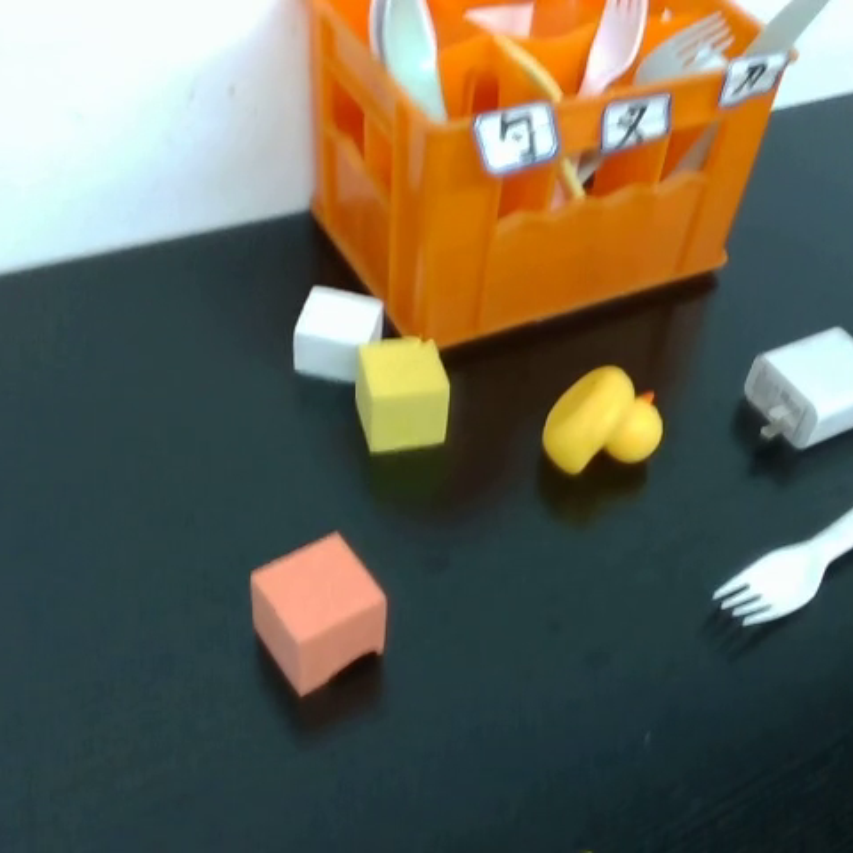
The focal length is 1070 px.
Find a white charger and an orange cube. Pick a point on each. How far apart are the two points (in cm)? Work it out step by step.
White charger: pixel (818, 386), depth ≈ 51.4 cm
Orange cube: pixel (317, 603), depth ≈ 38.8 cm
Gap across the image ≈ 23.1 cm
Depth gap = 51.4 - 38.8 = 12.6 cm
Straight-line distance = √(gap across the image² + depth gap²) = √(23.1² + 12.6²) = 26.3 cm
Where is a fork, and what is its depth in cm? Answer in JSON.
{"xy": [779, 585], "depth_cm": 46.2}
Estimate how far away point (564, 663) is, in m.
0.43
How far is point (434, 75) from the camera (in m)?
0.48
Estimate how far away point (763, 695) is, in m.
0.43
